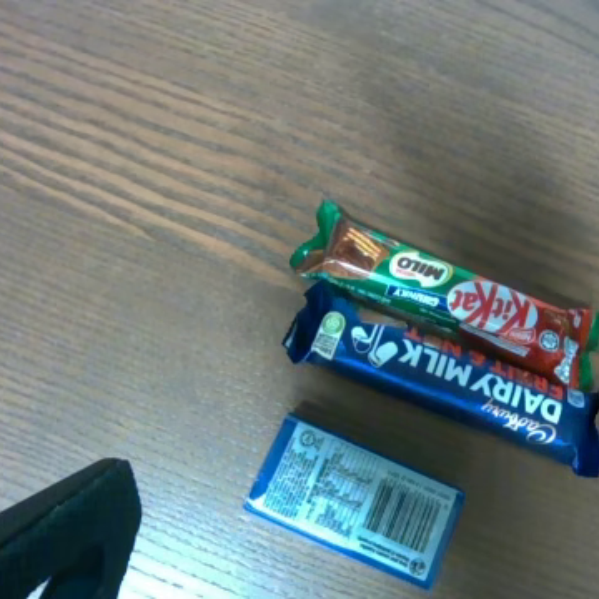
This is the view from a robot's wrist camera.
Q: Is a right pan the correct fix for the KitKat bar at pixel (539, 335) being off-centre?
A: yes
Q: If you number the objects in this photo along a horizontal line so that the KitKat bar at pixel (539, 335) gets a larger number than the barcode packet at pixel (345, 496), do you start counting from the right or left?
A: left
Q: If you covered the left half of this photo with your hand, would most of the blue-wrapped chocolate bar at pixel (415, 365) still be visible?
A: yes
